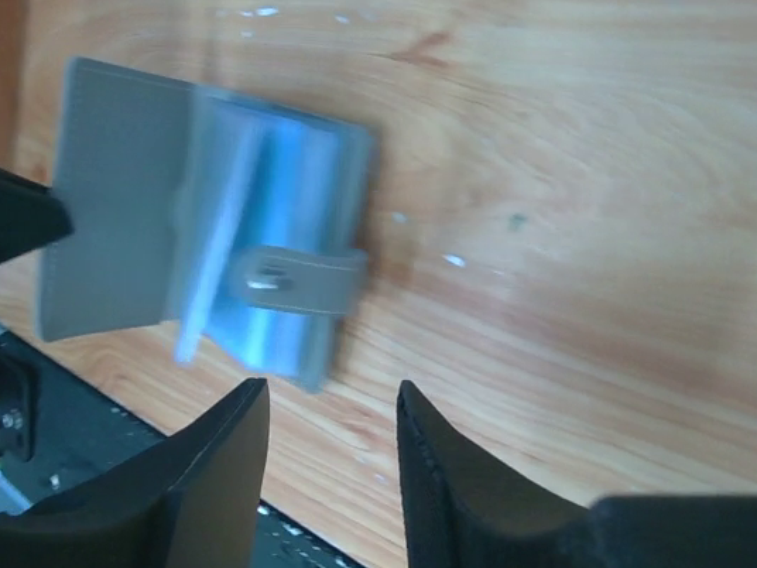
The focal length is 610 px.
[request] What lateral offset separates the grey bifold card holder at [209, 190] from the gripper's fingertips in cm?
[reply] 4.5 centimetres to the left
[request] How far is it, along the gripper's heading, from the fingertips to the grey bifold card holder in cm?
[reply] 9.3 centimetres
